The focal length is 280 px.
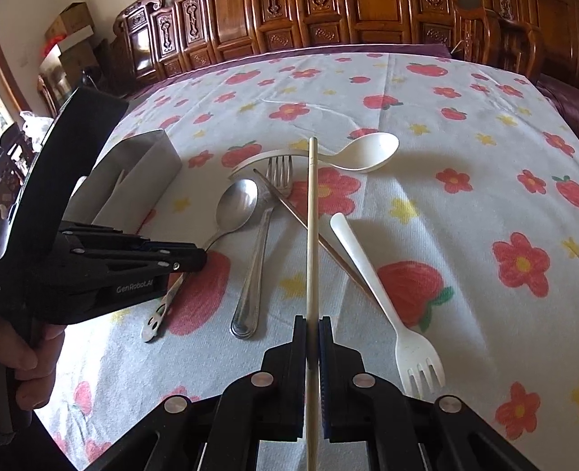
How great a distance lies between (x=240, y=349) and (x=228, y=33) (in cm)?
149.6

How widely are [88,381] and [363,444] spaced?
232 millimetres

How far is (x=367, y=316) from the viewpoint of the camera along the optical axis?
163 mm

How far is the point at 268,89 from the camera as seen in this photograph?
1.456 ft

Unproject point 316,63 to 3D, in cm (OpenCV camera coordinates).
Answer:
(4.8, -36.3, 50.0)

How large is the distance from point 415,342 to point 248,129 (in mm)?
323

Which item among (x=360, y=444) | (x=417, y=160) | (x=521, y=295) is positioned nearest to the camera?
(x=360, y=444)

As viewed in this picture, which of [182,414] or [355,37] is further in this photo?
[355,37]

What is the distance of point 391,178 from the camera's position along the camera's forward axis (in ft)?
0.772

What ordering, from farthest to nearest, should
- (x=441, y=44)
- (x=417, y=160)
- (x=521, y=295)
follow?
(x=441, y=44) > (x=417, y=160) > (x=521, y=295)

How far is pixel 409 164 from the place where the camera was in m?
0.242

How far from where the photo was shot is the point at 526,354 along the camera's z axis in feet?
0.376

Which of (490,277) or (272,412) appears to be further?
(490,277)

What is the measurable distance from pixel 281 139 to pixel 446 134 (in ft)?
0.631

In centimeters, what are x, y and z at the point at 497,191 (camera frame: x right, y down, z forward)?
(18.8, -4.5, 19.9)

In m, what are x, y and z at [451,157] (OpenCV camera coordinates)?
(0.160, -0.082, 0.238)

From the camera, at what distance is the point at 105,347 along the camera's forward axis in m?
0.193

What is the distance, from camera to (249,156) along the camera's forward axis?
1.012ft

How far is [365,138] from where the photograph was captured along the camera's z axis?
0.253 metres

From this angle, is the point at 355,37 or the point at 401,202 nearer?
the point at 401,202

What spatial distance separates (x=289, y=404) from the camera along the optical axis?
69 mm

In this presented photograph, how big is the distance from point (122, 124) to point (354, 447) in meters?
0.809

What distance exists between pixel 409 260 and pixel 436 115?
0.743ft
